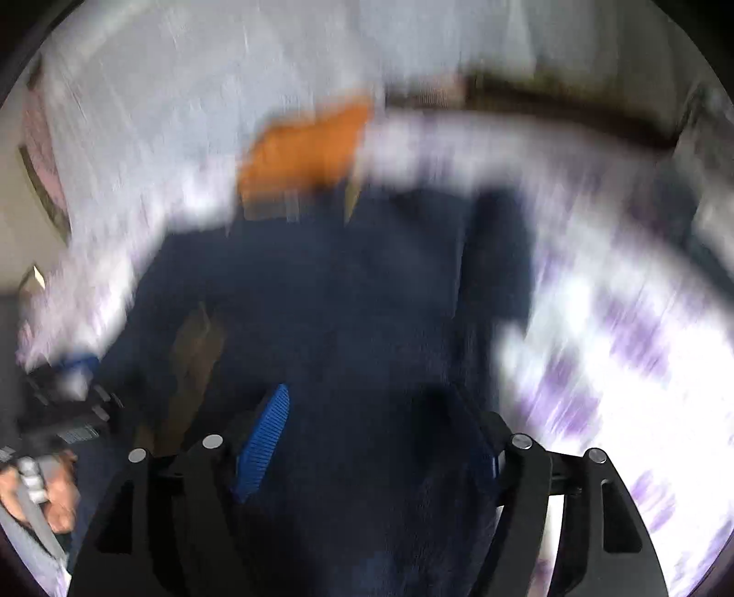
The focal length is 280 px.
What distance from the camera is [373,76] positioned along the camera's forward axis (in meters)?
0.39

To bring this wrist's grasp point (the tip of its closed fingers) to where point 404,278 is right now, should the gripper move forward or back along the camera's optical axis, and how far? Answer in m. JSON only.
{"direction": "forward", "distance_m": 0.027}

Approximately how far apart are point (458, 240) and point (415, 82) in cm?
43.7

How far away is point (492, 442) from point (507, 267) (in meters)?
0.10

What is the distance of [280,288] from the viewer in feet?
0.56

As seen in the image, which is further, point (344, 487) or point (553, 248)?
point (553, 248)

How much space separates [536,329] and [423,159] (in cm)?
21.9

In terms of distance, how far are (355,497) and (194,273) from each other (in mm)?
216

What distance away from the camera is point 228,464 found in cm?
6.4

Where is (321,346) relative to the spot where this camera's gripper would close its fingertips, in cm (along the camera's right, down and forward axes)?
(-2.5, -2.0, 1.1)

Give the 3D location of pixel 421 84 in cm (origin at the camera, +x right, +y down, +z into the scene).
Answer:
(9.6, -42.0, 38.7)

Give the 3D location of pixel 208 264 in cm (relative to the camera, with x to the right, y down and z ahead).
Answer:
(-13.8, -4.2, 21.4)

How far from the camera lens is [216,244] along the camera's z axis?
0.767ft

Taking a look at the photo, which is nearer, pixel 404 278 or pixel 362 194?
pixel 404 278

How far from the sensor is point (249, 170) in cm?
31.6

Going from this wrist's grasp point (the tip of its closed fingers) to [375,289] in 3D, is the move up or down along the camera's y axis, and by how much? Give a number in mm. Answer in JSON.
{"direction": "up", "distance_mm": 50}

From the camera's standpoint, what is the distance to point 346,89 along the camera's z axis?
424mm

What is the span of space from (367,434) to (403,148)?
30.0 cm

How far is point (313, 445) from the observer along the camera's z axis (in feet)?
0.35

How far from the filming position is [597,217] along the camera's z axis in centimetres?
17.3

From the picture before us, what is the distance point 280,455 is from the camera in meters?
0.11

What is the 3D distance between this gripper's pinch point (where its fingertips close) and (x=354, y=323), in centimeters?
3.6

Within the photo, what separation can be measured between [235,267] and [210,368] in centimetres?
8.9

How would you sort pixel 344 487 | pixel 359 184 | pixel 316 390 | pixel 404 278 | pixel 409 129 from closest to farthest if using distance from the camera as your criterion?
pixel 344 487, pixel 316 390, pixel 404 278, pixel 359 184, pixel 409 129

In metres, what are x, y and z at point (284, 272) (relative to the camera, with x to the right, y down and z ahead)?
(-0.056, -0.027, 0.181)

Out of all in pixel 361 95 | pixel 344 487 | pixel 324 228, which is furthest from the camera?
pixel 361 95

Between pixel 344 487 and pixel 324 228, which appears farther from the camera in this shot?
pixel 324 228
